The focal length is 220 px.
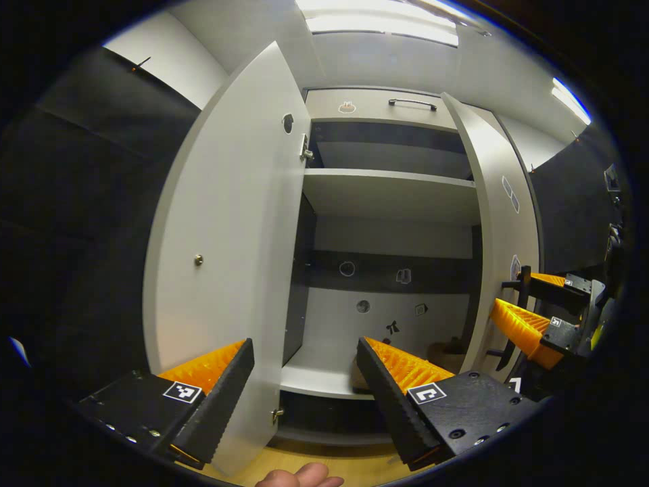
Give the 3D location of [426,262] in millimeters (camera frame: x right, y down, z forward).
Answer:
(278, 59, 542)

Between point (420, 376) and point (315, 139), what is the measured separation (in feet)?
1.695

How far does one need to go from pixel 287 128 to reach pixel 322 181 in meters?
0.133

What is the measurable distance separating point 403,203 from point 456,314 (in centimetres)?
38.3

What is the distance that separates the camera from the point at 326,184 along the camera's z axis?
1.290ft

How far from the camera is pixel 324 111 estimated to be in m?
0.380

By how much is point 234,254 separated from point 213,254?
3.2 centimetres

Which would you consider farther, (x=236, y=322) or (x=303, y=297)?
(x=303, y=297)

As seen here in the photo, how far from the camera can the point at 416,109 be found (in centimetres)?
35.9

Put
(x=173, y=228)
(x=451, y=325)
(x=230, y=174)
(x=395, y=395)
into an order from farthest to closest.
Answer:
(x=451, y=325) > (x=230, y=174) > (x=173, y=228) > (x=395, y=395)

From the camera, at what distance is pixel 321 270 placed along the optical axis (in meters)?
0.576

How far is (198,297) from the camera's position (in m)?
0.136

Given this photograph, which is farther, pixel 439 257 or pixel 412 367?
pixel 439 257

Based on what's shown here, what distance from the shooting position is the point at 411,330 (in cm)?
50.6

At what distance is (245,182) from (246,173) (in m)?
0.011

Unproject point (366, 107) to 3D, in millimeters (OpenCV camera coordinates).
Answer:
(94, -329, 371)

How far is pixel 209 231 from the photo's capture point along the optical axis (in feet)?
0.486

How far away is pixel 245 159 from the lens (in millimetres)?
184

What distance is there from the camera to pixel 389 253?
56.2 cm

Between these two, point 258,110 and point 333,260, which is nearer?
point 258,110

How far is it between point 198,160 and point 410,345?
2.049 feet

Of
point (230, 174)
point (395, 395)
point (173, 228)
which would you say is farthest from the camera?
point (230, 174)

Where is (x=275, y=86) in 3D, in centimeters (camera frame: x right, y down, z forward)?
(-6.2, -24.1, 21.1)
